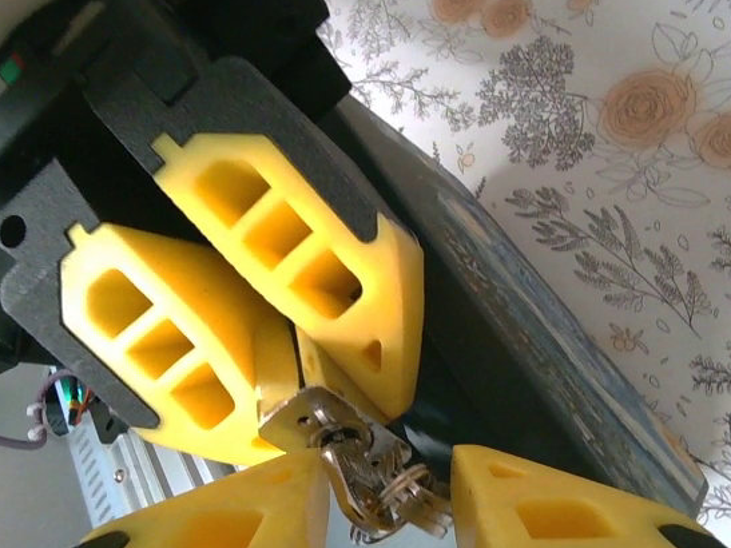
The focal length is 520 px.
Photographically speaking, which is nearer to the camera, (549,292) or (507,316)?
(507,316)

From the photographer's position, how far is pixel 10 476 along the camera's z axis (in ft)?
1.662

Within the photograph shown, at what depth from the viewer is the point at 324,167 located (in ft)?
0.289

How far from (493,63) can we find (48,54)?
25.7 centimetres

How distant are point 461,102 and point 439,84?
23 millimetres

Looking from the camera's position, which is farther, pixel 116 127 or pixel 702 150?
pixel 702 150

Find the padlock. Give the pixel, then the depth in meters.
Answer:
(302, 419), 0.089 meters

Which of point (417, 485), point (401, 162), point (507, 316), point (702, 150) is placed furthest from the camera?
point (702, 150)

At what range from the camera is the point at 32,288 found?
0.095 m

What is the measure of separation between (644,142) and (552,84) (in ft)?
0.199

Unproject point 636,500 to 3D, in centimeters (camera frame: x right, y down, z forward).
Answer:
(3.6, 3.0, 6.8)

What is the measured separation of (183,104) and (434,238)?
6.3 cm

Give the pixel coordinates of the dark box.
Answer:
[540,338]

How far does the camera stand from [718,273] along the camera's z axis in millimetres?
207

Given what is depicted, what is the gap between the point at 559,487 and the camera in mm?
72

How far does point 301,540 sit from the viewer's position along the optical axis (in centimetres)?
6.8

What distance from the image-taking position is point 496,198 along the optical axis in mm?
276

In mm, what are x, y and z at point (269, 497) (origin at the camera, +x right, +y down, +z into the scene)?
(-13, 31, 72)

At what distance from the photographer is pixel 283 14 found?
0.372 ft
